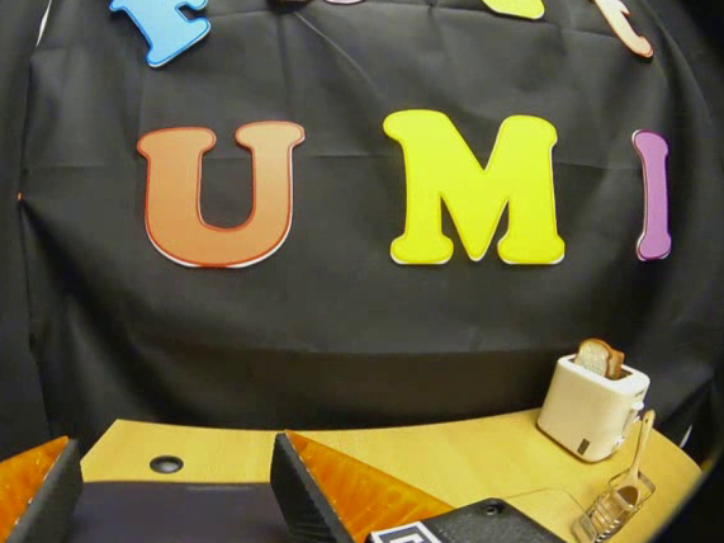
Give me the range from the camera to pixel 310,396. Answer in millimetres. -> About 680 mm from the camera.
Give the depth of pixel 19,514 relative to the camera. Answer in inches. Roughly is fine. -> 2 in, roughly.
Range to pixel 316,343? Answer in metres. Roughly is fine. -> Around 0.66 m.
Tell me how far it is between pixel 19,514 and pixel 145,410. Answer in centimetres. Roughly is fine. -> They're about 72 cm apart.
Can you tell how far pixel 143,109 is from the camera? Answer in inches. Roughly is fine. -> It's 25 in away.
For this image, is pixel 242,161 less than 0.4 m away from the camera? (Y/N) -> N
